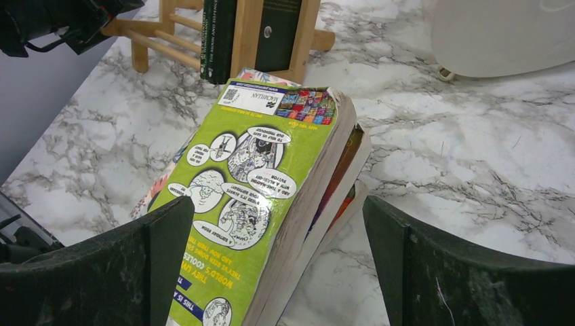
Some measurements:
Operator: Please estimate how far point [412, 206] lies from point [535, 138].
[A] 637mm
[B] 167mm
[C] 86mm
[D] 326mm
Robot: B
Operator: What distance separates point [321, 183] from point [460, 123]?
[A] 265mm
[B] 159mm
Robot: A
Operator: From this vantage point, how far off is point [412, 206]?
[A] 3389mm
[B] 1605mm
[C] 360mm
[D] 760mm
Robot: C
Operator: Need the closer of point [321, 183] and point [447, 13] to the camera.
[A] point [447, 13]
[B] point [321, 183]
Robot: B
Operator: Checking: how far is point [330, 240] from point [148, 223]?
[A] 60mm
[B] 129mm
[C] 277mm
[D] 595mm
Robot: C
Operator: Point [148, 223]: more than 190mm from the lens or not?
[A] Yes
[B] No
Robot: B
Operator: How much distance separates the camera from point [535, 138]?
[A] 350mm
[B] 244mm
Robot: A
